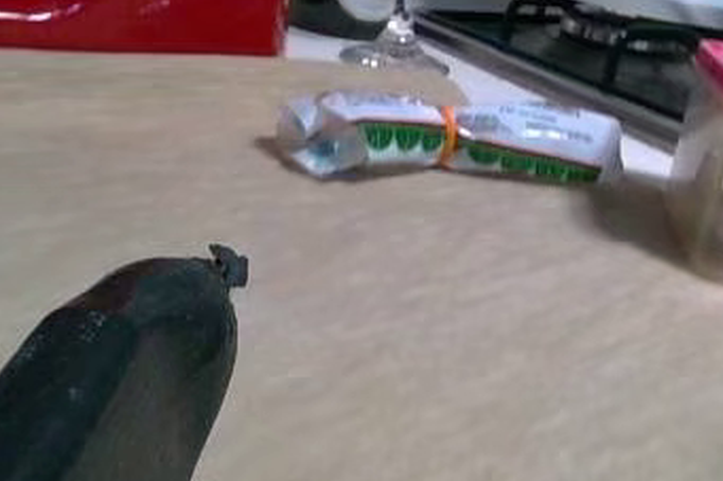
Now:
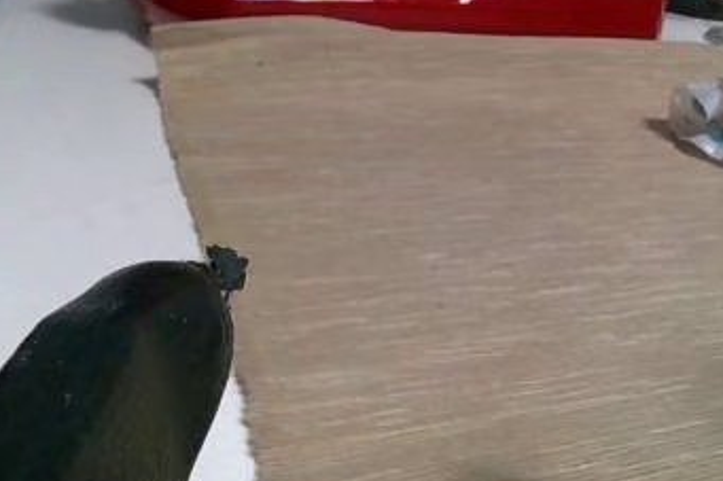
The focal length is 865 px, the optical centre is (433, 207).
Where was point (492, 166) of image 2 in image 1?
[62, 195]
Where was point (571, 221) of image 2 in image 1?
[140, 249]
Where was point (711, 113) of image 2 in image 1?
[310, 128]
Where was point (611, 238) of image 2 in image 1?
hidden
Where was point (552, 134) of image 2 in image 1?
[144, 157]
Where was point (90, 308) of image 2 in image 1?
on the gripper
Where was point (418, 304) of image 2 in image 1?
out of view
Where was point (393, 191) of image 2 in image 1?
out of view
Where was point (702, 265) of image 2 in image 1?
[277, 285]
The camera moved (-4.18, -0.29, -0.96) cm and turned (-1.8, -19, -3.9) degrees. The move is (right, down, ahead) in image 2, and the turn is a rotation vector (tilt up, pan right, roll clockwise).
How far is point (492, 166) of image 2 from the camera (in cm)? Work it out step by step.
Match in image 1: (62, 195)
Lens distortion: small
With the camera's turn undone = (62, 195) rotated by (1.8, 19, 3.9) degrees = (371, 156)
Parallax in x = 371 - 492 = -121 px
Pixels from centre = 371 - 433 = -62 px
Depth = (focal length * move right - pixels from centre * move ahead) / parallax = (865 * (-4.18) - (-62) * (-0.96)) / (-121) = (-3615.7 - 59.52) / (-121) = -3675.22 / (-121) = 30.4 cm
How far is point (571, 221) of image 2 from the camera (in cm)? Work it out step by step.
Match in image 1: (140, 249)
Lens distortion: small
With the camera's turn undone = (140, 249) rotated by (1.8, 19, 3.9) degrees = (436, 211)
Parallax in x = 436 - 571 = -135 px
Pixels from centre = 436 - 433 = 3 px
Depth = (focal length * move right - pixels from centre * move ahead) / parallax = (865 * (-4.18) - 3 * (-0.96)) / (-135) = (-3615.7 - (-2.88)) / (-135) = -3612.82 / (-135) = 26.8 cm
